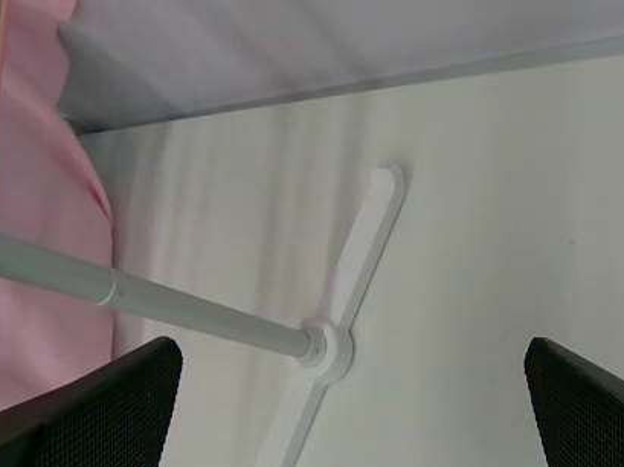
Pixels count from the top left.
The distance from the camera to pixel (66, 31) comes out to 658 millimeters.
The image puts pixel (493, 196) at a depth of 528 millimeters.
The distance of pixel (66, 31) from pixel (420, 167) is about 398 millimeters.
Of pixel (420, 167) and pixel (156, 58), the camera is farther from pixel (156, 58).
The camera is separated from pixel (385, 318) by 540 millimeters.
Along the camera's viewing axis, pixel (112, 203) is 792 millimeters out.
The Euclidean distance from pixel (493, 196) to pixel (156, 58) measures 398 millimeters.
